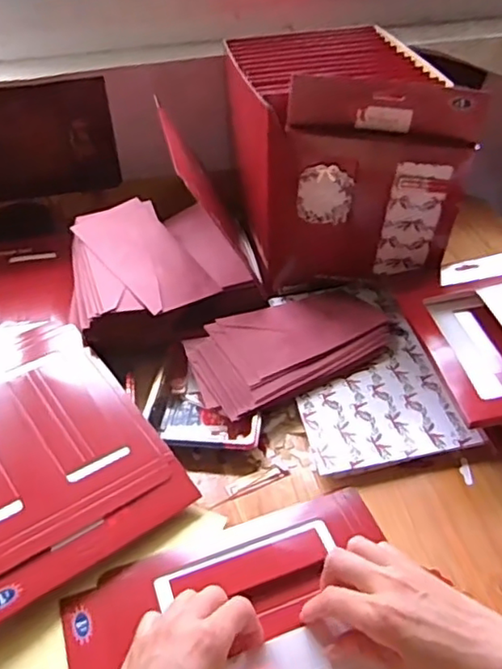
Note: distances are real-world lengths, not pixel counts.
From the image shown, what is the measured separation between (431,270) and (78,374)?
0.406 metres

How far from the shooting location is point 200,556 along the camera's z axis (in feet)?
1.634

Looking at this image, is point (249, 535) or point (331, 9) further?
point (331, 9)

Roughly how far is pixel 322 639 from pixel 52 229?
0.667 metres

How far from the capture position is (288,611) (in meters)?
0.445

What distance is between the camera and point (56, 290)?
74.9 cm

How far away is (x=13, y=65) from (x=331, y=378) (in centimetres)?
56.8

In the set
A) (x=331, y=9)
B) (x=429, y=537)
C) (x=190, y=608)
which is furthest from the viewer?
(x=331, y=9)

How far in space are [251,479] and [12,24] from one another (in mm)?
636

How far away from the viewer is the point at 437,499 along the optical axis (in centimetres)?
52.9

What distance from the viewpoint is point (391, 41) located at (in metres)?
0.729

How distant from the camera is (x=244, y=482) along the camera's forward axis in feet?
1.812

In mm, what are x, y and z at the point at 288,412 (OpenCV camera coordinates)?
(38, 76, 600)

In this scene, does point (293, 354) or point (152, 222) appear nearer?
point (293, 354)

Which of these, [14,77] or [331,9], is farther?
[331,9]

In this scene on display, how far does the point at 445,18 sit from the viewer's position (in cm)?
86.3

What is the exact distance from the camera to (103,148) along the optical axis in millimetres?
814

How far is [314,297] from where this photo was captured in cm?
71.5

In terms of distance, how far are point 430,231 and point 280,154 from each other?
7.37 inches

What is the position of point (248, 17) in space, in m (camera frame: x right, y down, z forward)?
(-0.003, -0.426, 0.811)

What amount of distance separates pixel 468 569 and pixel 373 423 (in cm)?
15.1

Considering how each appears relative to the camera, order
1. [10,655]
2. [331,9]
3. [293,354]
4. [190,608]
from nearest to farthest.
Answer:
1. [190,608]
2. [10,655]
3. [293,354]
4. [331,9]

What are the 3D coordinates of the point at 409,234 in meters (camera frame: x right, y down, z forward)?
(0.177, -0.112, 0.674)
